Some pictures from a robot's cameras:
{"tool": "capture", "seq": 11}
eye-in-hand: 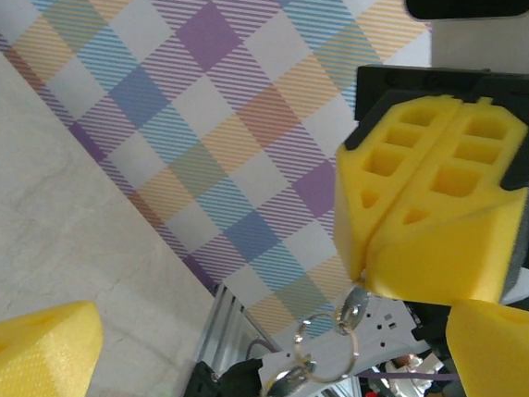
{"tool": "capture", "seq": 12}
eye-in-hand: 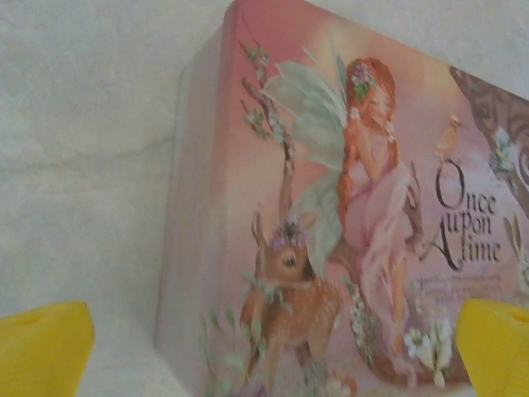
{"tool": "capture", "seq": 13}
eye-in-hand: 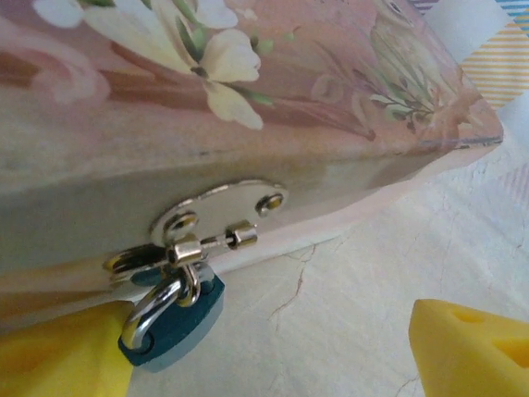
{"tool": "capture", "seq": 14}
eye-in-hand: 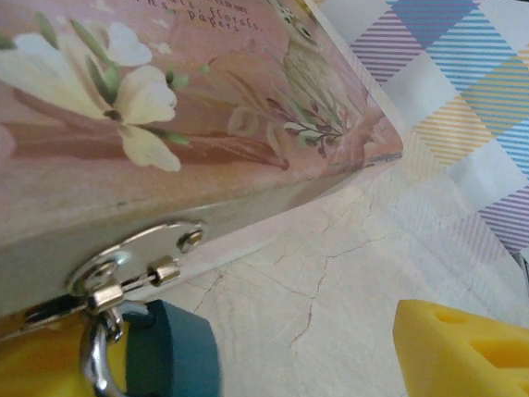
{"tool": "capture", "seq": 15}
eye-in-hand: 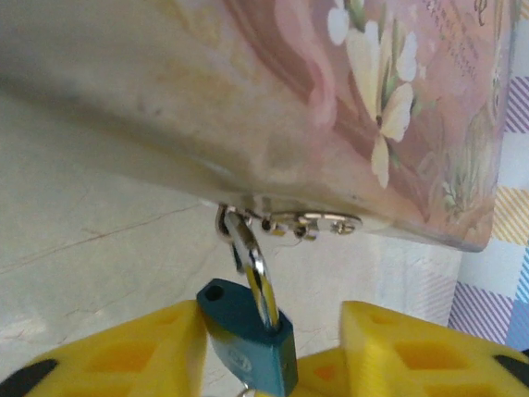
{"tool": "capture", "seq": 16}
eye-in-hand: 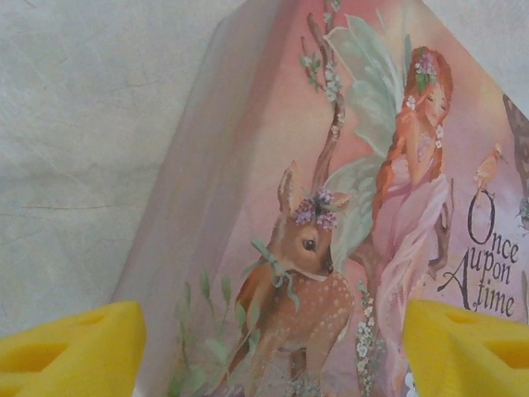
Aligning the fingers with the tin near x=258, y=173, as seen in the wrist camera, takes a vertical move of 0.03 metres up.
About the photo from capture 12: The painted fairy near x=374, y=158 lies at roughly 0.17 metres from the camera.
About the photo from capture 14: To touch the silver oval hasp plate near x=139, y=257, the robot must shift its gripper 0.02 metres to the left, 0.03 metres up and 0.02 metres back.
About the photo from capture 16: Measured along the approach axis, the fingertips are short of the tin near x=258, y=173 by 0.03 metres.
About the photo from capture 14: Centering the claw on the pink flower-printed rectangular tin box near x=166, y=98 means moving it 0.02 metres to the left and 0.06 metres up.
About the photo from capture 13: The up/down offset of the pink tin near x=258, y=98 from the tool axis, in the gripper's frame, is 0.06 metres up.
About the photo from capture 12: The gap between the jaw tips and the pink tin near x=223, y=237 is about 0.04 metres.
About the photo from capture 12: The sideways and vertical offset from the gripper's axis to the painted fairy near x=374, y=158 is 0.05 metres to the right and 0.01 metres up.
